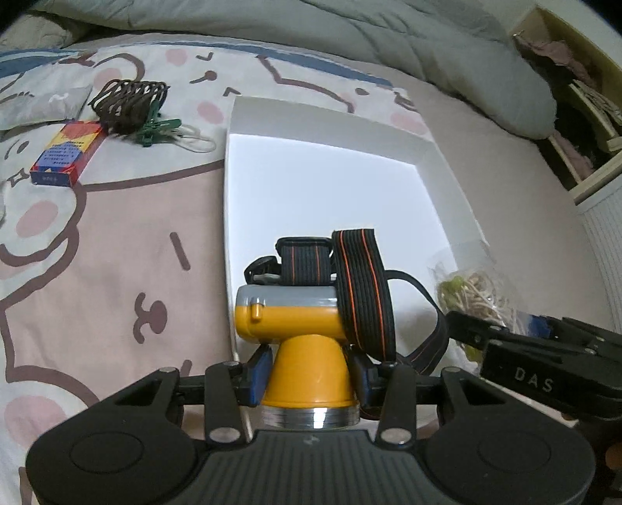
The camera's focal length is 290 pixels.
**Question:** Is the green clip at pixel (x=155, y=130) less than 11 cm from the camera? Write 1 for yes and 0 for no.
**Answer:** 0

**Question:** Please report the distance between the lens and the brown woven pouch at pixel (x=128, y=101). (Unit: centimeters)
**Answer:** about 21.0 cm

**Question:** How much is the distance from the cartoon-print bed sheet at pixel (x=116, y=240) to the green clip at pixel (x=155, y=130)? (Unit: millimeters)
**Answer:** about 126 mm

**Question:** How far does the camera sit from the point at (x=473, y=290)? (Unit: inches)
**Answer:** about 6.7 in

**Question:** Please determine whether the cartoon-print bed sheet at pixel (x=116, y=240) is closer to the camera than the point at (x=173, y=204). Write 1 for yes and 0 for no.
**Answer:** 1

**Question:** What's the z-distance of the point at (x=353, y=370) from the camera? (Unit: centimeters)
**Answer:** about 11.6 cm

